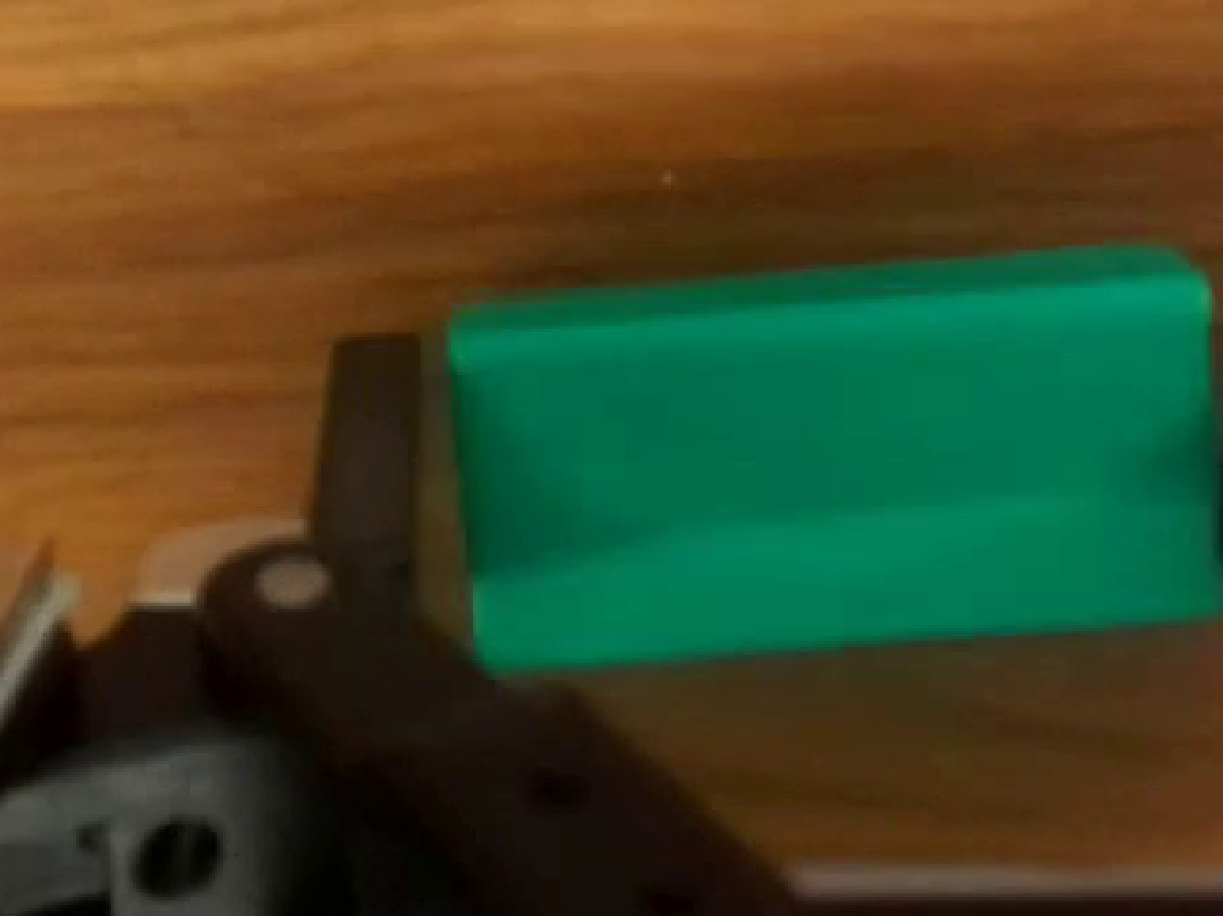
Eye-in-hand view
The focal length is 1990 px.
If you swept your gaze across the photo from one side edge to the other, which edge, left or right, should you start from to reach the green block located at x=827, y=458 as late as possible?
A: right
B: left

B

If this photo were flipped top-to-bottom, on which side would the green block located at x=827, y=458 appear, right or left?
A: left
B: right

B

